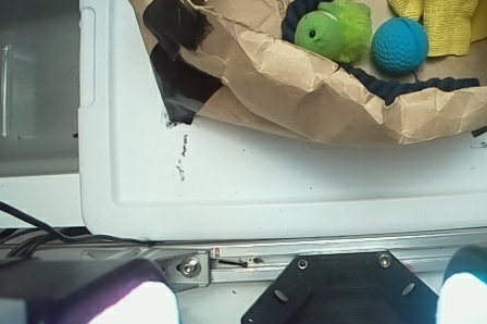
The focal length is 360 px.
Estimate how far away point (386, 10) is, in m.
0.29
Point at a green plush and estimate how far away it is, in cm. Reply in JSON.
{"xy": [334, 32], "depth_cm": 24.6}
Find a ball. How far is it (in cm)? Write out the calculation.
Position in the image: (400, 47)
Endpoints: (400, 17), (400, 75)
Size in pixels = 75 - 17 = 58 px
Physical size ≈ 4.0 cm
Distance = focal length * physical size / size in pixels = 360 * 4.0 / 58 = 24.8 cm
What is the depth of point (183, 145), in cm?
29.0
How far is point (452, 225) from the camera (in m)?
0.28
